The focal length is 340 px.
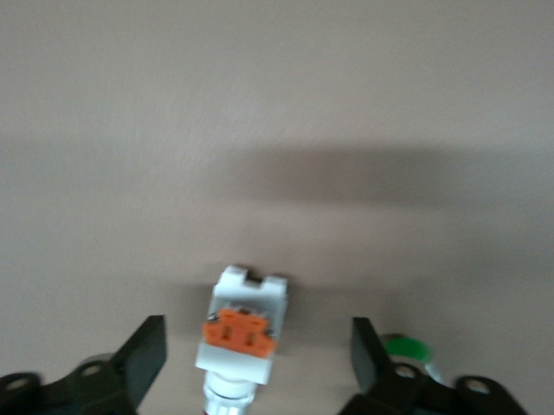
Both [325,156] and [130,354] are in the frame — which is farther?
[325,156]

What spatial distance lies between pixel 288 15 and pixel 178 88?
67 mm

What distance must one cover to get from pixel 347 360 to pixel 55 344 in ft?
0.589

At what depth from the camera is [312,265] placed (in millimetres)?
187

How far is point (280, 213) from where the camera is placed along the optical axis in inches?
7.22

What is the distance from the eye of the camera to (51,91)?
0.598 feet

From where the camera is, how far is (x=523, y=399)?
18.9cm

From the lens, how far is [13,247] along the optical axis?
199 mm

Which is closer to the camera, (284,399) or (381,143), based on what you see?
(381,143)

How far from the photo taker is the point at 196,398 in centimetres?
20.6

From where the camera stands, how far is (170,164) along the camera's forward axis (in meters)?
0.184

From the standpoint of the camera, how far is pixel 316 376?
197 millimetres

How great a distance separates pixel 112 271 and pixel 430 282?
182 millimetres

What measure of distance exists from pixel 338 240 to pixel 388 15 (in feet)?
0.380

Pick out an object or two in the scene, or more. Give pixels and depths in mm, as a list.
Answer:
- red button (243, 334): 165 mm

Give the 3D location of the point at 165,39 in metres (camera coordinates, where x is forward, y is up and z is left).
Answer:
(0.173, 0.090, 0.059)

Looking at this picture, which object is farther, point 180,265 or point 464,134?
point 180,265

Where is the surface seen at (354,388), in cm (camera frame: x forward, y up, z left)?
(19.6, -10.5, -4.4)
